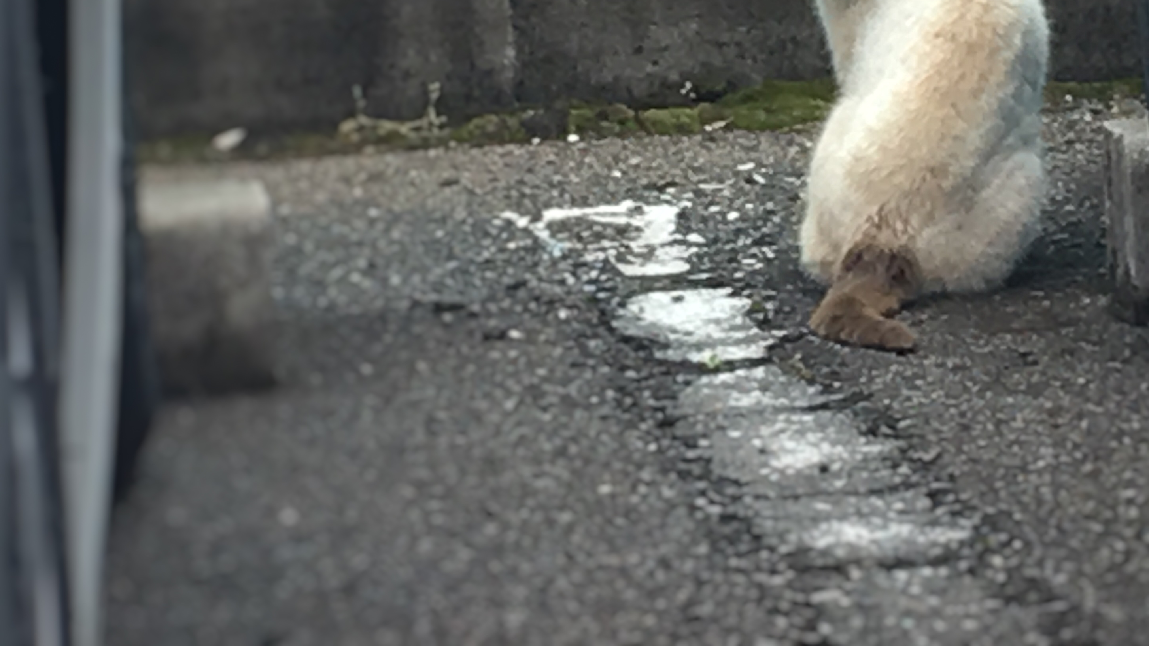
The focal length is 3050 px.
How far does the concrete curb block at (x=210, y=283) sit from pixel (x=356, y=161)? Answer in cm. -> About 11.9 centimeters.
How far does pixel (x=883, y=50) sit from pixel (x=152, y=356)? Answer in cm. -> About 185.3 centimeters.
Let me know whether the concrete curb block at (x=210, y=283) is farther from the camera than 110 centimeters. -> Yes.
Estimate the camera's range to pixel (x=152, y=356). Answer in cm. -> About 184.8 centimeters.
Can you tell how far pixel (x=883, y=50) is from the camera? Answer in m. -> About 3.606 meters.
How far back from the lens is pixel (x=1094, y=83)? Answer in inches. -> About 134.3 inches.
